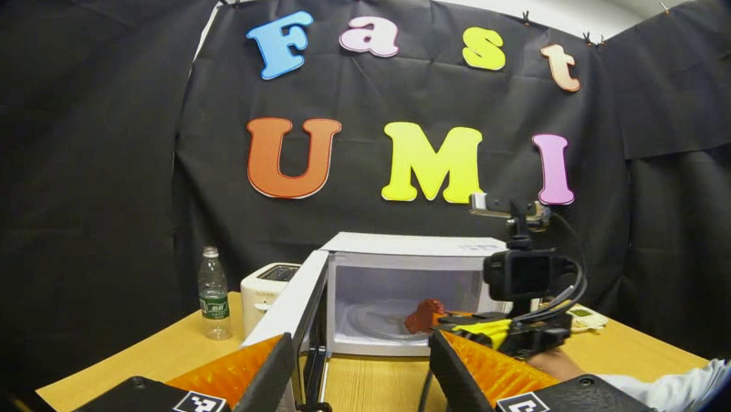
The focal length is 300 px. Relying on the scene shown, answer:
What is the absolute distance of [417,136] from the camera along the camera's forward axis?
90.9 cm

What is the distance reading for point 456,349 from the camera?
12.2 cm

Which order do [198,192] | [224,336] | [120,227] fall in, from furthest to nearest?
1. [198,192]
2. [120,227]
3. [224,336]

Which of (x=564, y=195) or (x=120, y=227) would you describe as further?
(x=564, y=195)

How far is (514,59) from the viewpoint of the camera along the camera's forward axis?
921 millimetres

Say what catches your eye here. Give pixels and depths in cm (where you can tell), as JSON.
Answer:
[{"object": "white microwave", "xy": [411, 290]}, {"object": "small white toaster", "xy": [266, 288], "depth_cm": 47.2}, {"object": "upright clear water bottle", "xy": [213, 295]}]

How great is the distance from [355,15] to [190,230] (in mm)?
1088

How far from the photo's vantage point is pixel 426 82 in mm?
919

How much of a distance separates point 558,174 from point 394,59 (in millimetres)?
743

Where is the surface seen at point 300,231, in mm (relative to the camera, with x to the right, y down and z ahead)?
(-198, 88, 870)

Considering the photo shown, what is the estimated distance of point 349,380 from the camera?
0.394m

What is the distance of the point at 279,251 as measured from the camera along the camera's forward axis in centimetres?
85.9

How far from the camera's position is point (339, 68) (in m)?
0.913

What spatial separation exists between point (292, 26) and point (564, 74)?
3.736ft

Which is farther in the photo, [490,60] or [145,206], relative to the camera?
[490,60]

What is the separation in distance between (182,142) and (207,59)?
381mm

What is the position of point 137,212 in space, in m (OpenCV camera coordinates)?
(-0.689, 0.020, 0.684)

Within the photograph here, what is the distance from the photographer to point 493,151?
90.7 centimetres
